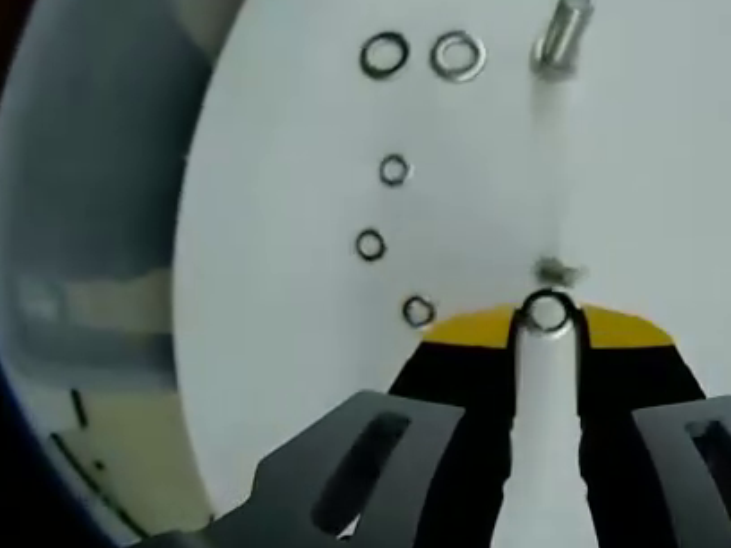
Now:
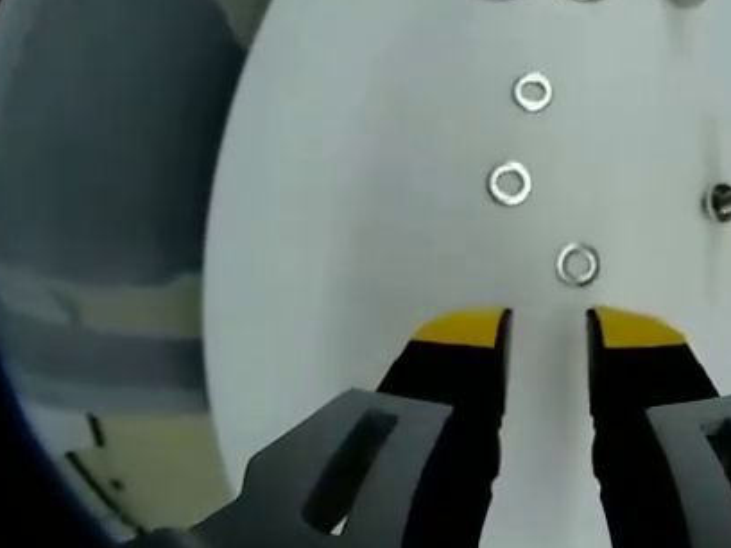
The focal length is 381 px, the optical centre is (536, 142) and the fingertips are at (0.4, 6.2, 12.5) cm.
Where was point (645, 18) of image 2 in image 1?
[513, 96]
